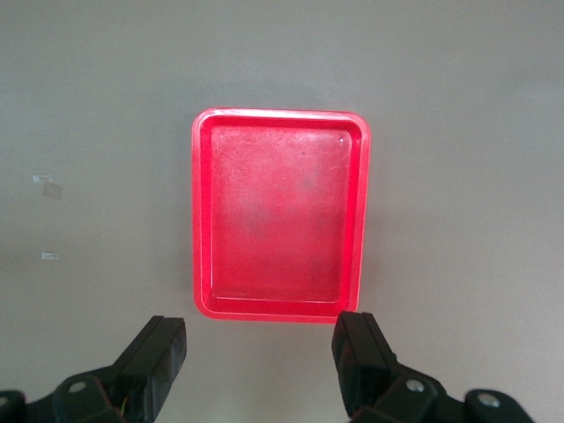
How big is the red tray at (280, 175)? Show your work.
Real span ≈ 33.0 cm
Edges: (275, 320), (281, 110)
Span in the image = √((281 − 275)² + (320 − 110)²) = 210 px
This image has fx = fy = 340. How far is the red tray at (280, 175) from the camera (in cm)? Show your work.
Depth = focal length × real span / span in the image = 340 × 33.0 / 210 = 53.4 cm
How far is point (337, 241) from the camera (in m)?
0.554
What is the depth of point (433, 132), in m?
0.523
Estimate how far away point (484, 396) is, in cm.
11.0
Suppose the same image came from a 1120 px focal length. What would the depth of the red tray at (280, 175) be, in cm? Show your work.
Depth = focal length × real span / span in the image = 1120 × 33.0 / 210 = 176.0 cm
